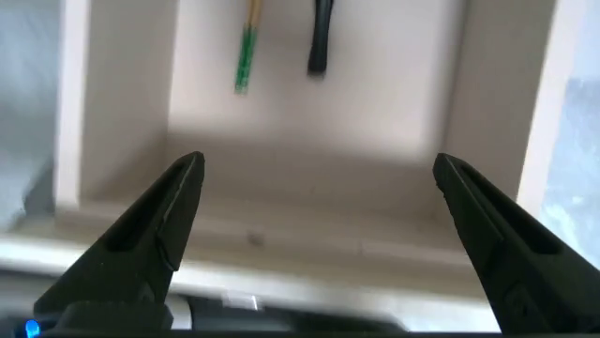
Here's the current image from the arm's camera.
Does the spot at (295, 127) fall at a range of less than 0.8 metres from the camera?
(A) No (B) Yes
B

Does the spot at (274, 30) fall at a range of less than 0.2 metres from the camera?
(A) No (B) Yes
A

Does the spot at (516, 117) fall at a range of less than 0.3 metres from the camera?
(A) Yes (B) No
A

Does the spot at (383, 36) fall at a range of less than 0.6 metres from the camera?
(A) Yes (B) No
A

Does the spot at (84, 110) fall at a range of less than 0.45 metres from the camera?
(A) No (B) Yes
B

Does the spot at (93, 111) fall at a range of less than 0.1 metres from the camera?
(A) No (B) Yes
A

